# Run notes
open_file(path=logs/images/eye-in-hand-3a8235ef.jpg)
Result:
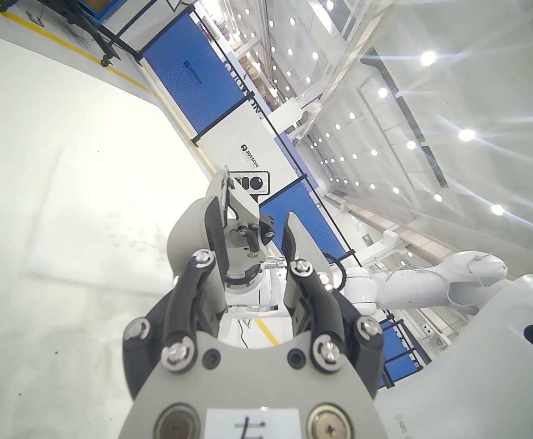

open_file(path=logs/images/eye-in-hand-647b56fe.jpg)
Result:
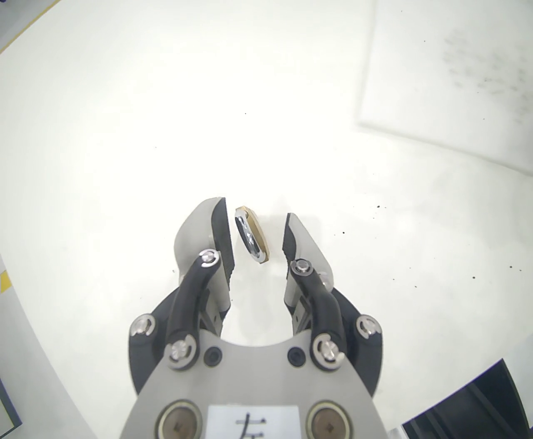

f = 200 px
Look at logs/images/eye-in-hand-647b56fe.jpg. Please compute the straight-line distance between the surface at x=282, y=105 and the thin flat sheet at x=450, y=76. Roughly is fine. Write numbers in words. Sixteen centimetres.
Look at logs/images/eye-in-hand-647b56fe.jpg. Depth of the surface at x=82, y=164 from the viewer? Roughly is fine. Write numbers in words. Nineteen centimetres.
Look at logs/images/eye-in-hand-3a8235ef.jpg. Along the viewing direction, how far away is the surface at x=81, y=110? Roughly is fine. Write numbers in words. Thirty-two centimetres.
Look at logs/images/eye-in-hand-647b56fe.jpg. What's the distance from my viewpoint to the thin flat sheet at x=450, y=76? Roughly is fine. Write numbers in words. Sixteen centimetres.
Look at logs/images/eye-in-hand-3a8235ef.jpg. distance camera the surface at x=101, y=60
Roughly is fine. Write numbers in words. One hundred eighty-nine centimetres.
